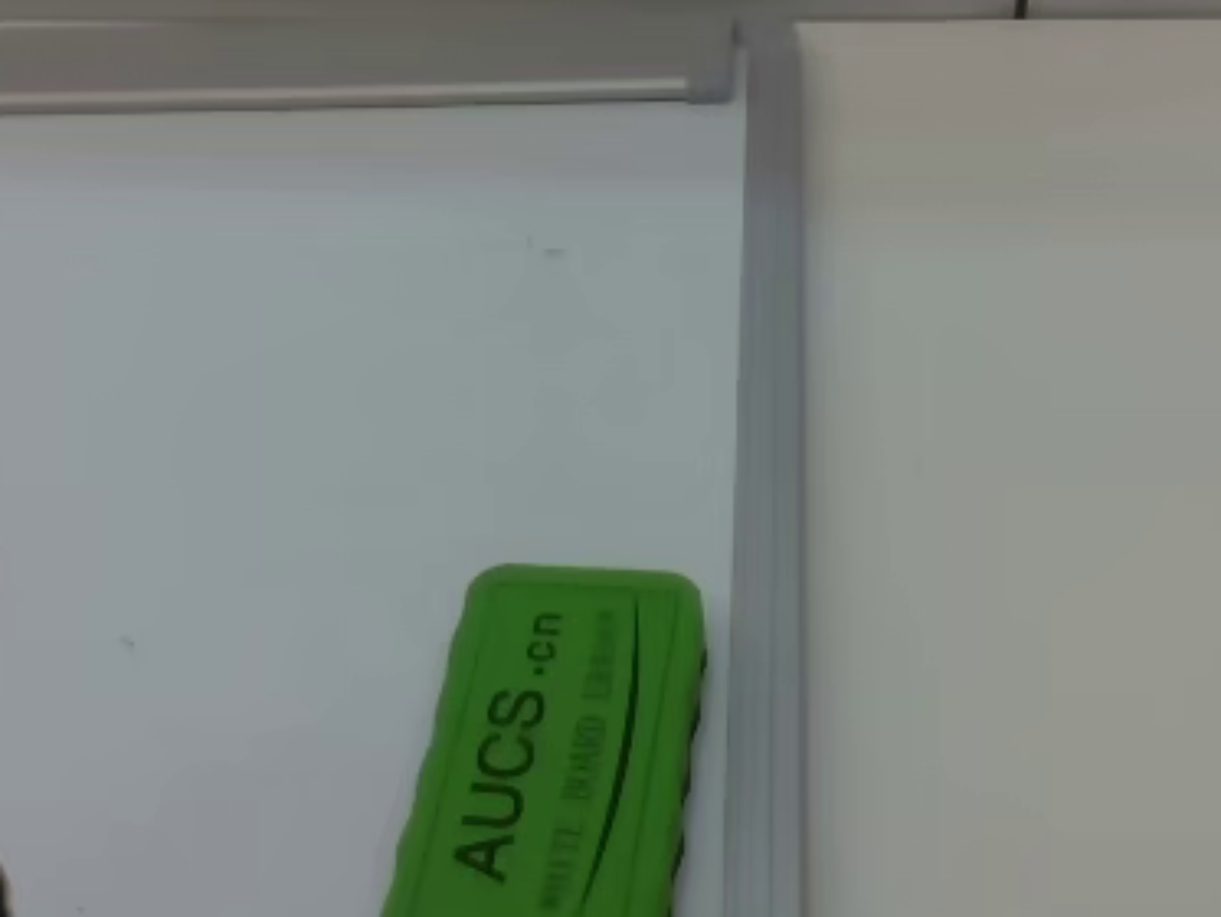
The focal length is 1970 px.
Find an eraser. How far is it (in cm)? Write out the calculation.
Location: (551, 781)
Endpoints: (422, 774), (681, 809)
Span in pixels = sqrt((681 - 422)^2 + (809 - 774)^2) = 261 px
Actual span: about 5.7 cm
Depth = focal length * actual span / span in pixels = 1970 * 5.7 / 261 = 43.0 cm
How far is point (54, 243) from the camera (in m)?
0.611
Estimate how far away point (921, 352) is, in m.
0.547
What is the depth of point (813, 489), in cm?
51.4
